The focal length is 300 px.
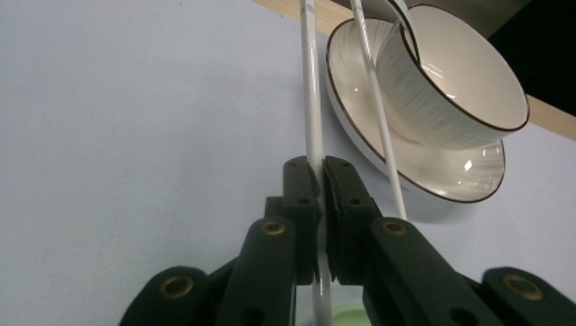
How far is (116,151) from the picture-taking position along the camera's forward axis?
154mm

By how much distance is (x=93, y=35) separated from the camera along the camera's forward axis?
7.02 inches

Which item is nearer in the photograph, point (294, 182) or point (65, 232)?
point (294, 182)

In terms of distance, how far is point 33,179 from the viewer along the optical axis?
13.4 centimetres

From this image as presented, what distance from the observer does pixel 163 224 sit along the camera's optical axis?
0.487ft

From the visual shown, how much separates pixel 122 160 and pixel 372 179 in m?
0.17

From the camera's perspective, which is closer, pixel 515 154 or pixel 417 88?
pixel 417 88

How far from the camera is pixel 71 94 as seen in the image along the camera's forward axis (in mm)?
158

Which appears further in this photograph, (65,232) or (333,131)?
(333,131)

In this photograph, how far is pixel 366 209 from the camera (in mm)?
73

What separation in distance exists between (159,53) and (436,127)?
0.19 metres

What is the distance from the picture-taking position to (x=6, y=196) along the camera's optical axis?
12.7 centimetres

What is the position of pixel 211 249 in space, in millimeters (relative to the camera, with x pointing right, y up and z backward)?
(-40, -45, -153)

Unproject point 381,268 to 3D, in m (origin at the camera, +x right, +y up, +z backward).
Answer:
(0.020, -0.022, -0.062)

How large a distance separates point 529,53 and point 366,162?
4.451 ft

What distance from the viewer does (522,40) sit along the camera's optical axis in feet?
3.71

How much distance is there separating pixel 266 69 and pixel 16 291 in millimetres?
188
